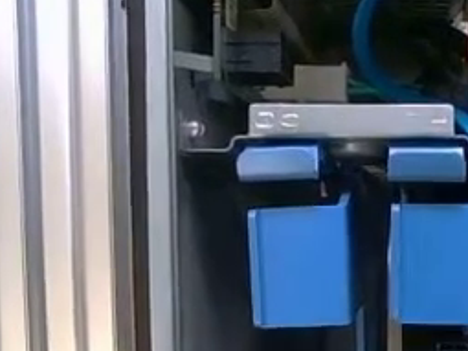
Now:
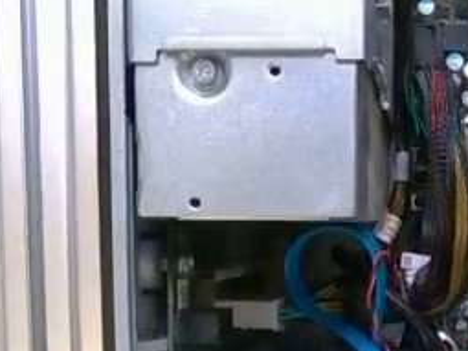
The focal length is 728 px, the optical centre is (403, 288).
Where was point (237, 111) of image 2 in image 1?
out of view
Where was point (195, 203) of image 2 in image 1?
out of view
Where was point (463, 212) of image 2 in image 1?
out of view
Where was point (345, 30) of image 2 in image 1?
out of view
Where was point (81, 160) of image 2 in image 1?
out of view
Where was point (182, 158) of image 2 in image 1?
out of view
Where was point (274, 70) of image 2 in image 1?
out of view
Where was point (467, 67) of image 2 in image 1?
out of view
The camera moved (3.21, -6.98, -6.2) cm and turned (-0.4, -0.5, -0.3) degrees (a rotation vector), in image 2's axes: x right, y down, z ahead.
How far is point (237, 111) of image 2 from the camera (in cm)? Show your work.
Same point in image 1: out of view, so can't triangulate
Estimated depth ~ 20.1 cm
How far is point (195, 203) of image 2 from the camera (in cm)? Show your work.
Same point in image 1: out of view, so can't triangulate
Estimated depth ~ 20.3 cm
